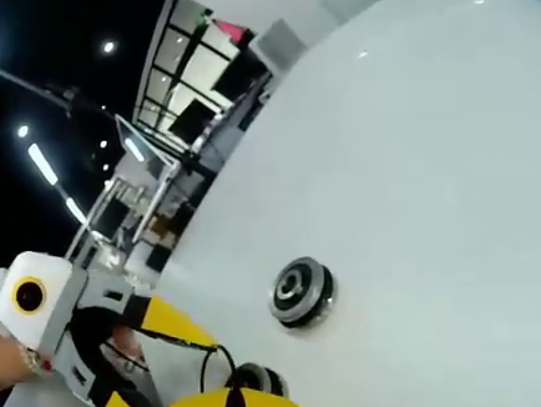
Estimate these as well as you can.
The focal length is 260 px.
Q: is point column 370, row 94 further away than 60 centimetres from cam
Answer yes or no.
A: No.
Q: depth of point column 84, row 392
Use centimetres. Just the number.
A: 10.6
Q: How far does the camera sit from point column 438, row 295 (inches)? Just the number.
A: 3.8
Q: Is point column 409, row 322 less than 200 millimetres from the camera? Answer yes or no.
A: Yes.
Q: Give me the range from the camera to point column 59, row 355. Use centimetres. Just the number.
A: 12.5
